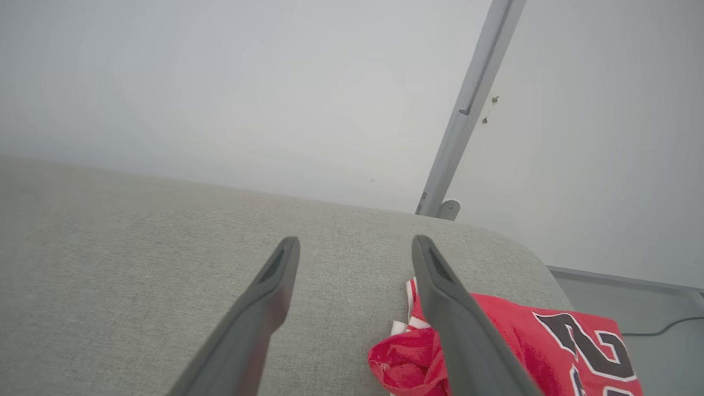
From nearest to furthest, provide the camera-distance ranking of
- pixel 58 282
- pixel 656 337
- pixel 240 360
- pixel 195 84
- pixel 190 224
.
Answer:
pixel 240 360
pixel 58 282
pixel 190 224
pixel 195 84
pixel 656 337

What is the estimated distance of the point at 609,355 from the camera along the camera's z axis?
0.217 m

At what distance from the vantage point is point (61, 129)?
0.485 metres

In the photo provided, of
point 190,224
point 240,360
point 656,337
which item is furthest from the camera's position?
point 656,337

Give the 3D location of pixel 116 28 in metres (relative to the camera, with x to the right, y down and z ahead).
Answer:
(-0.347, -0.251, 0.388)

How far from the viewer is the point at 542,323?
22.3 centimetres

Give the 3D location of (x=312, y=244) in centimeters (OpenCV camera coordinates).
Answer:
(-4.5, 5.2, 31.4)

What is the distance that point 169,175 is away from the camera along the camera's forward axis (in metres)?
0.545

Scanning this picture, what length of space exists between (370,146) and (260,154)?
0.678 feet

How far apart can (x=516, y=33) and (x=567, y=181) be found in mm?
367

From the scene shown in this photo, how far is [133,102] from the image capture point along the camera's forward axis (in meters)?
0.460

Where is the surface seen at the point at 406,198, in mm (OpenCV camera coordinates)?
(114, 1, 580)

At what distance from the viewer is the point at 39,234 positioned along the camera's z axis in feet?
0.841

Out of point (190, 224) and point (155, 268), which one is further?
point (190, 224)

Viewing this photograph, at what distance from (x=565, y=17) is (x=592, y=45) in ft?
0.260

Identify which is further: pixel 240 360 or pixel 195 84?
pixel 195 84

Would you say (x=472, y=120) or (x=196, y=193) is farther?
(x=472, y=120)

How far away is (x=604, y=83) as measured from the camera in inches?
19.88

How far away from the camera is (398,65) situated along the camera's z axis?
42.8 centimetres

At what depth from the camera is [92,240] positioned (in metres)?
0.262

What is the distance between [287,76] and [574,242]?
828 mm

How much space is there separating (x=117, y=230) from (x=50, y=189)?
132 mm

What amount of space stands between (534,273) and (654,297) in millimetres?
780
